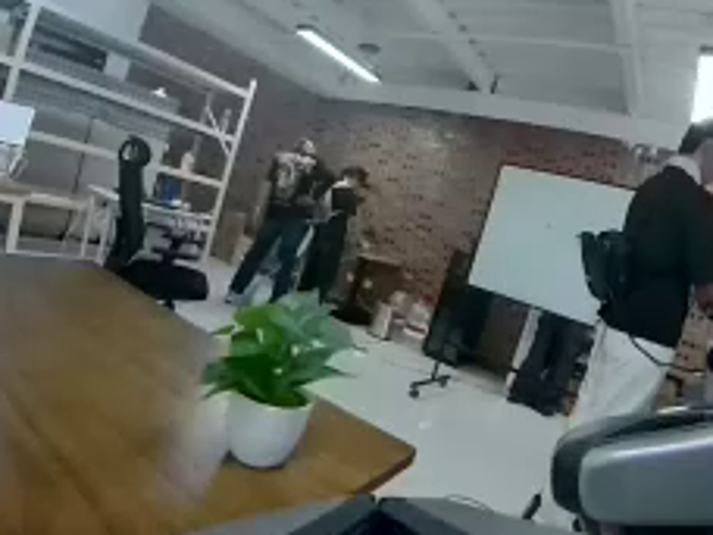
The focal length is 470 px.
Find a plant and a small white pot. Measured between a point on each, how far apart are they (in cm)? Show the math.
Plant: pixel (283, 345), depth: about 48.0 cm
Small white pot: pixel (264, 433), depth: about 49.6 cm
Gap across the image: about 10.5 cm
Depth gap = 49.6 - 48.0 = 1.6 cm
Distance = sqrt(gap across the image^2 + depth gap^2) = sqrt(10.5^2 + 1.6^2) = 10.6 cm
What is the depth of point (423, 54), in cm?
458.0
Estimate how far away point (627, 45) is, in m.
2.828
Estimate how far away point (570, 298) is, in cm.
288.4
